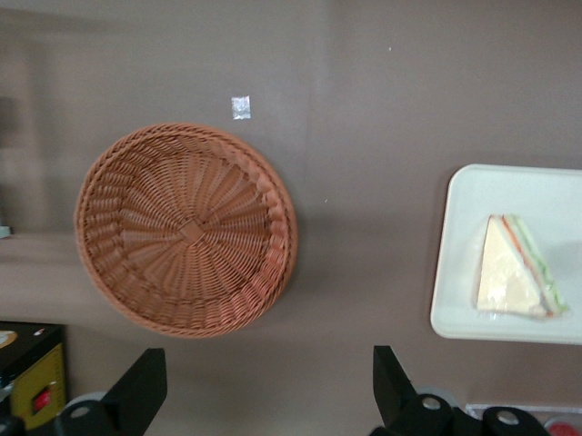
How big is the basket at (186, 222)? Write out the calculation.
True span ≈ 29.0 cm
Edge pixels: (76, 230), (296, 230)
Span in the image = 296 - 76 = 220 px
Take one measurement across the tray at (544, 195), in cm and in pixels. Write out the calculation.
True span ≈ 27.1 cm
Edge pixels: (505, 340), (513, 166)
Span in the image = √((513 - 505)² + (340 - 166)²) = 174 px
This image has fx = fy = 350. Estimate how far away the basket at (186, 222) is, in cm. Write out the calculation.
Depth = focal length × true span / span in the image = 350 × 29.0 / 220 = 46.1 cm
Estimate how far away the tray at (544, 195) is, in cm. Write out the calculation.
Depth = focal length × true span / span in the image = 350 × 27.1 / 174 = 54.5 cm
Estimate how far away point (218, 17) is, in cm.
46.4
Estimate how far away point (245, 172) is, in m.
0.488
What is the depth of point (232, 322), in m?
0.491
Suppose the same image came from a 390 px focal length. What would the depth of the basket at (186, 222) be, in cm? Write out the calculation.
Depth = focal length × true span / span in the image = 390 × 29.0 / 220 = 51.4 cm
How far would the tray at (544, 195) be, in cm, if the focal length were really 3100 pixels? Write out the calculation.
Depth = focal length × true span / span in the image = 3100 × 27.1 / 174 = 482.8 cm
